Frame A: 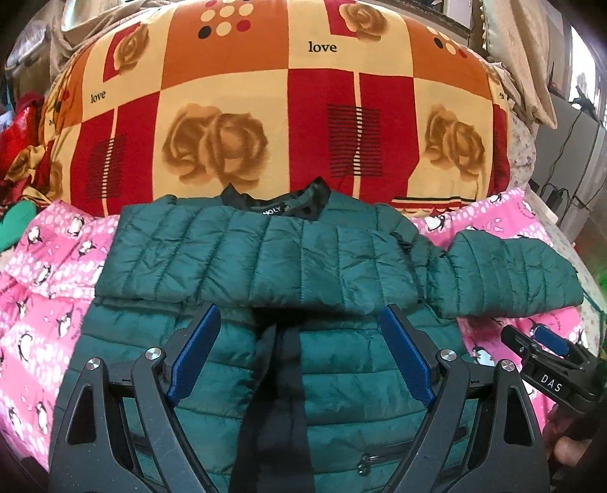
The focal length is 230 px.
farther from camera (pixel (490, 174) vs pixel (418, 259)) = pixel (490, 174)
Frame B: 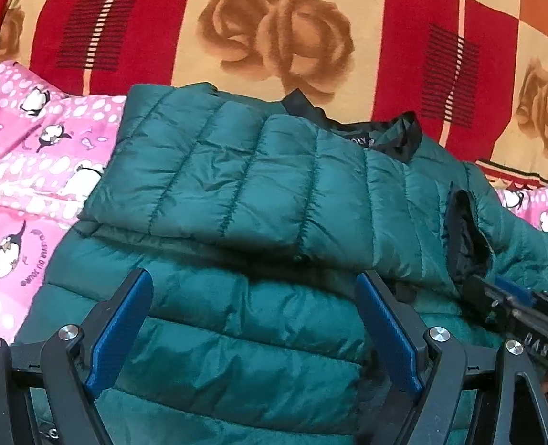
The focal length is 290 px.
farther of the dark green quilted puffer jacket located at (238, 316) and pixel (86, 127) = pixel (86, 127)
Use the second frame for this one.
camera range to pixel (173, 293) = 16 cm
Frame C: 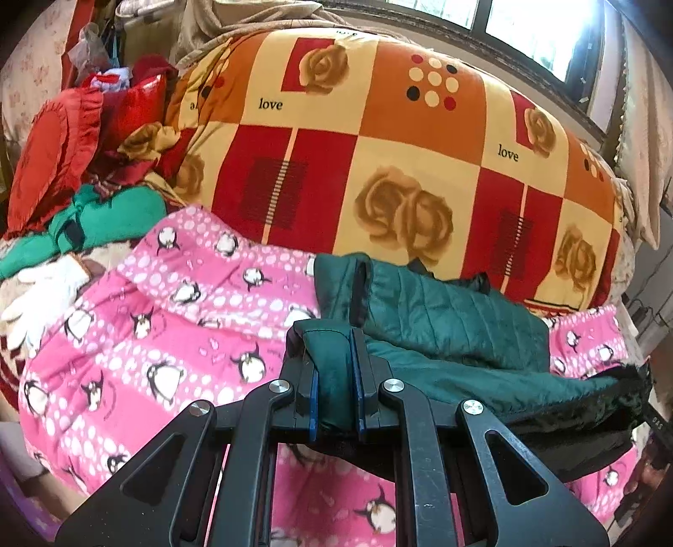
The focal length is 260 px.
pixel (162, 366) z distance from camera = 26 cm
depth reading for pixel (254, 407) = 7 cm
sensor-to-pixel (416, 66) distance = 39 cm
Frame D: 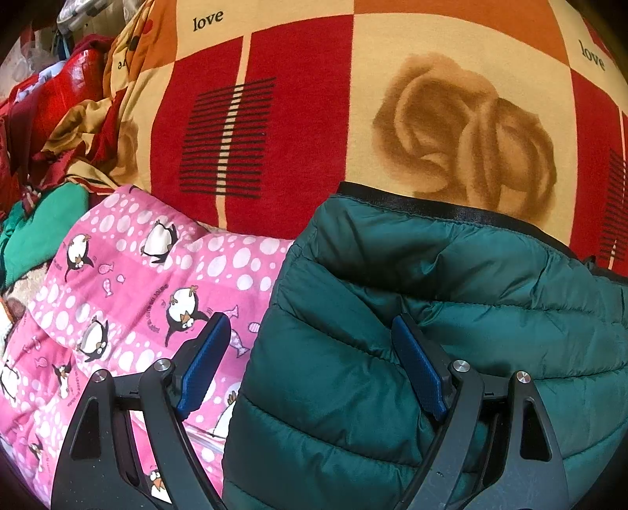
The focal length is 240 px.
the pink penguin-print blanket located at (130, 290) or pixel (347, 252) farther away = the pink penguin-print blanket located at (130, 290)
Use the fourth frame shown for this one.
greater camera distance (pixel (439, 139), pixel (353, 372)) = pixel (439, 139)
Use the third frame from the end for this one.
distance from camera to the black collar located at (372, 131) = 33 cm
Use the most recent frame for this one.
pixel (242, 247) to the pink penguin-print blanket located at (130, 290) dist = 14 cm
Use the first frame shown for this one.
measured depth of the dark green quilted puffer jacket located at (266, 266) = 24 cm
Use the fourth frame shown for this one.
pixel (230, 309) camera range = 18 cm
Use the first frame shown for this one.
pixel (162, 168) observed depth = 36 cm
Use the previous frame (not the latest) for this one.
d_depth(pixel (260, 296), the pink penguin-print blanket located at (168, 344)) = 9 cm
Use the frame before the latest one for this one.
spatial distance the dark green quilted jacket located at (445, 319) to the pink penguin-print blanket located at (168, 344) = 38 cm
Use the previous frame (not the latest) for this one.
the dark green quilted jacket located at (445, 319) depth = 33 cm
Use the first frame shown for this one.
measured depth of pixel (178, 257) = 23 cm
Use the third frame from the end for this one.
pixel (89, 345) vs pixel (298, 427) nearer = pixel (89, 345)
